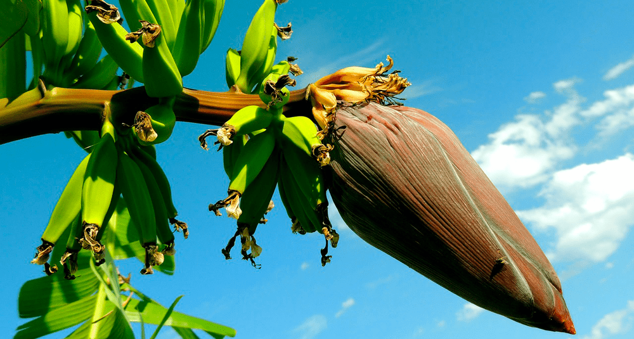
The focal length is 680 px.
When the banana flower bud at (x=439, y=212) is compared to the small green banana finger at (x=139, y=208), the one with the greater longest dimension is the banana flower bud.
The real width of the green banana at (x=99, y=187) is roughly 2.6 cm.
The length of the green banana at (x=99, y=187) is about 11.6 cm.
Measured across, the small green banana finger at (x=139, y=208) comes to 2.0 cm.
